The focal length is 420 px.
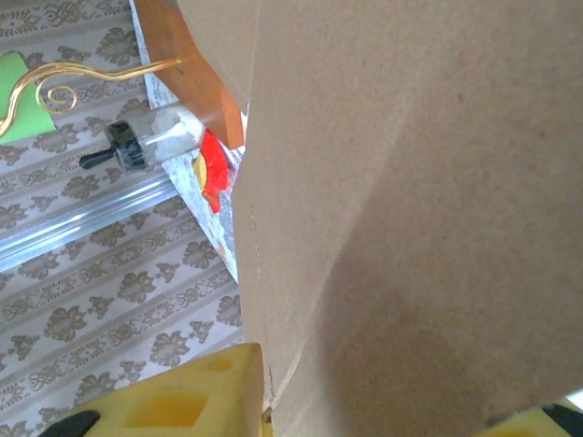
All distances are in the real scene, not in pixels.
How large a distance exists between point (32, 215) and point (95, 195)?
11.5 cm

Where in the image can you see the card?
(451, 161)

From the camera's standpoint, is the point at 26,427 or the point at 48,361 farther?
the point at 48,361

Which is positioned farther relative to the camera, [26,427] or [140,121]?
[26,427]

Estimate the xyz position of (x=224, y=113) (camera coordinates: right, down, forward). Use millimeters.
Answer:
(-66, -104, 415)

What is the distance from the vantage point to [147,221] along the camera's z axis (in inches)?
36.23

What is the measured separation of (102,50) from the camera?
0.632 metres

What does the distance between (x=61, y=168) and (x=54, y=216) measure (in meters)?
0.134

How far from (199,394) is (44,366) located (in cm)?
83.1

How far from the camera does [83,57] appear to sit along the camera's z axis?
0.625 metres

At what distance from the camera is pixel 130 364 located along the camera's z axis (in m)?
0.774

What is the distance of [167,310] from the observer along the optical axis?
83.1 centimetres

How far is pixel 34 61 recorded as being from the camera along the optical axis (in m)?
0.590

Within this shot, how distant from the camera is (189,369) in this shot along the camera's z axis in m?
0.080

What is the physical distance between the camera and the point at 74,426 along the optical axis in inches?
2.51

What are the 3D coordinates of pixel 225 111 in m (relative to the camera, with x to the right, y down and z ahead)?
(-0.065, -0.106, 0.415)

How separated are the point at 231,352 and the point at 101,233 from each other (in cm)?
89.1

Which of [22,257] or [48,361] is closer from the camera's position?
[48,361]
